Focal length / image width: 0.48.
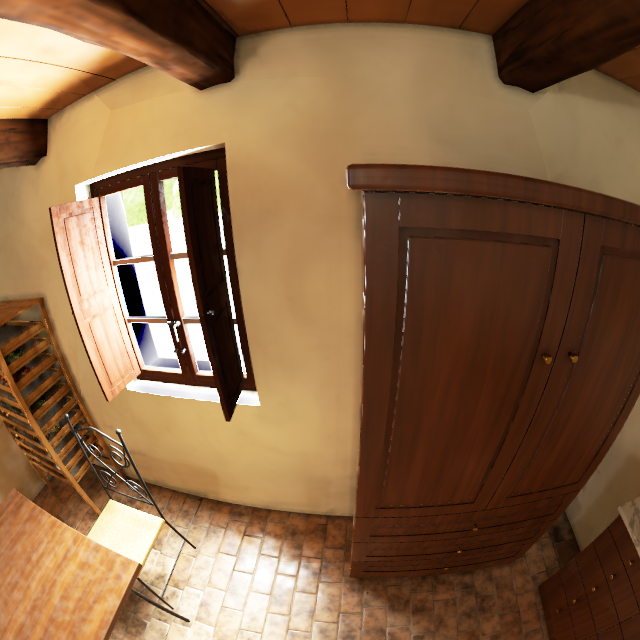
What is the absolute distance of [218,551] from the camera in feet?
4.765

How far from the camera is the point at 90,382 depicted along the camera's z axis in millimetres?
1502

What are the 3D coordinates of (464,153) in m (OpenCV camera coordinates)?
(0.473, -0.545, 0.835)

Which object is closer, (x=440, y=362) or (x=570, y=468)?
(x=440, y=362)

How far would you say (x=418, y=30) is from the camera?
0.664 m

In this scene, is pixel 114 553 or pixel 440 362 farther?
pixel 114 553

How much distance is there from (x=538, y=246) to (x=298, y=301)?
0.811 meters

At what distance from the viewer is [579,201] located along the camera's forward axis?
1.434ft

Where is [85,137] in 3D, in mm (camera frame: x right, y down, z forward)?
(-1025, -797, 908)

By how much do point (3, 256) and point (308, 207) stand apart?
202.5 cm

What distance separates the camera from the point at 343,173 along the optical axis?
91.9 centimetres

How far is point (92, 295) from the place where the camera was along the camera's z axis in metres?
1.130

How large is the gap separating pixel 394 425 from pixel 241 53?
4.172 ft

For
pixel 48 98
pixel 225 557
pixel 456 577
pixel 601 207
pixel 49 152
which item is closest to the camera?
pixel 601 207

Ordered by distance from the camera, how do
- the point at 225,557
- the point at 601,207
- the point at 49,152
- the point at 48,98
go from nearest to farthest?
the point at 601,207 < the point at 48,98 < the point at 49,152 < the point at 225,557

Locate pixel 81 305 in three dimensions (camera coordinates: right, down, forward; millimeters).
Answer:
(-1038, -63, 1068)

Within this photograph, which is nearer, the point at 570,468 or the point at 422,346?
the point at 422,346

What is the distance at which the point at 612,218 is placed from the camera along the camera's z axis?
472 mm

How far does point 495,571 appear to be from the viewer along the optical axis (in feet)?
3.827

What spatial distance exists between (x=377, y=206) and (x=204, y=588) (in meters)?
2.014

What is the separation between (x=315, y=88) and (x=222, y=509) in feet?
7.634

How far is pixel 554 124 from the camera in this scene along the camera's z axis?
71.9 cm

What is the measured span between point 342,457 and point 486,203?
4.379 ft
